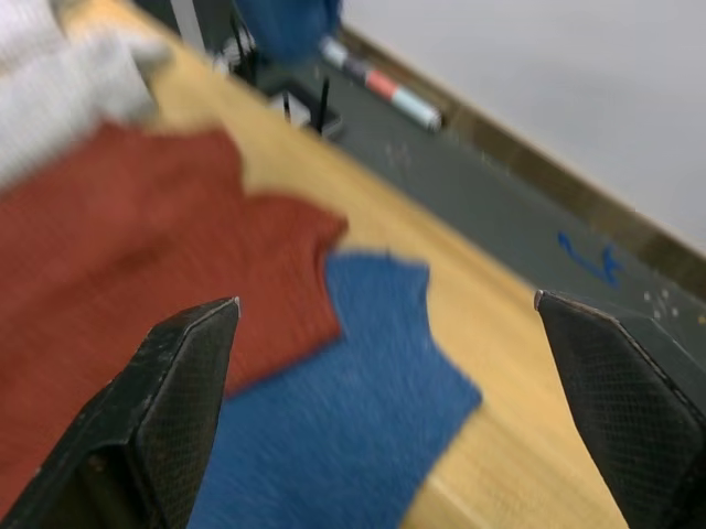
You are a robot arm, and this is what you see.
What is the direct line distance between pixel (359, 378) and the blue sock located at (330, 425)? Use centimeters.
2.3
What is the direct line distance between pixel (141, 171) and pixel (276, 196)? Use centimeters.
7.7
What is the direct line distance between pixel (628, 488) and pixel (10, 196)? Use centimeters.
28.1
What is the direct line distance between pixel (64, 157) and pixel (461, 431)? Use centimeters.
25.0
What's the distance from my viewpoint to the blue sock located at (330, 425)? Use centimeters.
17.6
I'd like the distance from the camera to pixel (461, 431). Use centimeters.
18.0
